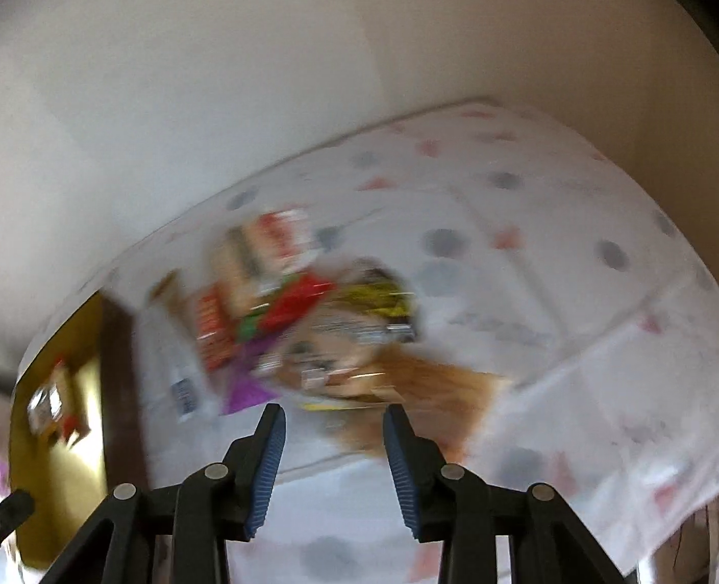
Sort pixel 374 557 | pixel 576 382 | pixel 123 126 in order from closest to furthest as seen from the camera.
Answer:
pixel 374 557 < pixel 576 382 < pixel 123 126

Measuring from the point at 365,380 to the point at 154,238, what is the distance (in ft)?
1.22

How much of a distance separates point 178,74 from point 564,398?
460 mm

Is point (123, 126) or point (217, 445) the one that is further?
point (123, 126)

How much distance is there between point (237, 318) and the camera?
8.43 inches

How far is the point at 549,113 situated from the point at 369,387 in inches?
22.87

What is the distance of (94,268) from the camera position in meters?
0.37

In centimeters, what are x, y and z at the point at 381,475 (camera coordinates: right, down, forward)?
(1.5, 10.5, 15.7)

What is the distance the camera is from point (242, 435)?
0.616 ft

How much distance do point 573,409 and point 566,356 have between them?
0.116 ft

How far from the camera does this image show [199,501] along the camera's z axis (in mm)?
54

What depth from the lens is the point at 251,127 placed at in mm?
333

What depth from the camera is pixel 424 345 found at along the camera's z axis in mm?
196

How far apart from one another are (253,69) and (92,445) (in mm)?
455

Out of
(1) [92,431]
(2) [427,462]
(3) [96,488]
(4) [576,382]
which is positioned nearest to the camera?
(2) [427,462]

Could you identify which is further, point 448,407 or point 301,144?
point 301,144

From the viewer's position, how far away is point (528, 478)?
134 mm

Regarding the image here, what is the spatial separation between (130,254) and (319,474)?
0.41 meters

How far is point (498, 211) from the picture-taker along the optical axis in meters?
0.24

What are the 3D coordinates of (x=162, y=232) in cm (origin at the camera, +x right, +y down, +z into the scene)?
(-26.8, -8.8, 36.3)

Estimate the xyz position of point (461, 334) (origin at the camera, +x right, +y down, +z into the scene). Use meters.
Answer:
(0.067, 0.026, 0.194)

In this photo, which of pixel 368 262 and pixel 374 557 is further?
pixel 368 262

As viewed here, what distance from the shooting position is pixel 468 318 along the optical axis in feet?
0.65
